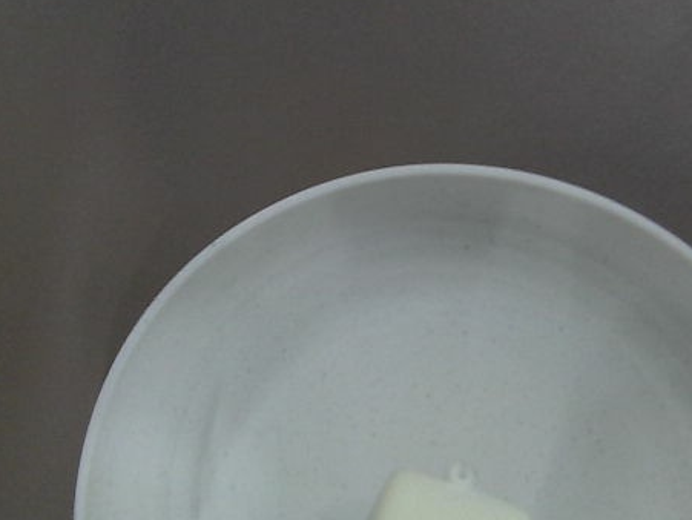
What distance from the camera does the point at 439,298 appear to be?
198mm

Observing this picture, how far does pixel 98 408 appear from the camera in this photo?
0.18 m

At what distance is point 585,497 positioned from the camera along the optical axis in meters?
0.19

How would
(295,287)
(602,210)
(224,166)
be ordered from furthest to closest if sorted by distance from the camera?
(224,166) > (295,287) > (602,210)

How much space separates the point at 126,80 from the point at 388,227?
0.324 feet

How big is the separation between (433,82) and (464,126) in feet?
0.05

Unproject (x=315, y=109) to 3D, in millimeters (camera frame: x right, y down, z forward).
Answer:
(-9, -45, 213)

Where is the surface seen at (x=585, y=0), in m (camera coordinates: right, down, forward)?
(0.068, -0.073, 0.201)

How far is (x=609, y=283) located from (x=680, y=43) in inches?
2.80

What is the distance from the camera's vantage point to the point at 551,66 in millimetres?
201

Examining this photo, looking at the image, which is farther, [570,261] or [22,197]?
[22,197]

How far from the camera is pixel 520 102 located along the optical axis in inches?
7.95

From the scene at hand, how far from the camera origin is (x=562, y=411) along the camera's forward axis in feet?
0.63

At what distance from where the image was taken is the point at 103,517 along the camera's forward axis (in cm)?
18.5

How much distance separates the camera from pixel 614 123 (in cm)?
19.7

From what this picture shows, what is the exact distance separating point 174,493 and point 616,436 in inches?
4.80

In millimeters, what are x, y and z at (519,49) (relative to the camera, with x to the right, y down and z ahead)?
(50, -60, 203)

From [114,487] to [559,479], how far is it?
0.12m

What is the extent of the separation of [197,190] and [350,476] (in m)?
0.10

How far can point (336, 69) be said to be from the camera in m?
0.21

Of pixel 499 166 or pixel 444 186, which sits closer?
pixel 444 186

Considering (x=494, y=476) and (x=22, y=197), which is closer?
(x=494, y=476)

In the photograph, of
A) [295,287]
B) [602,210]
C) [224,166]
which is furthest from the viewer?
[224,166]
